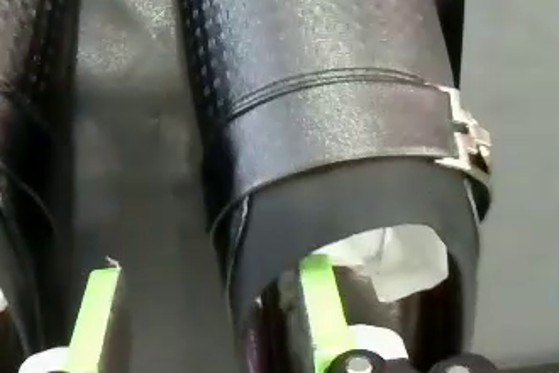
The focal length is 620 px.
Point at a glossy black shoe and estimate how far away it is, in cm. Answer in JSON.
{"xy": [310, 29], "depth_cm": 15.8}
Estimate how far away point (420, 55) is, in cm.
16.1
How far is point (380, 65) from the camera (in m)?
0.15
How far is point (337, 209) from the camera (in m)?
0.14
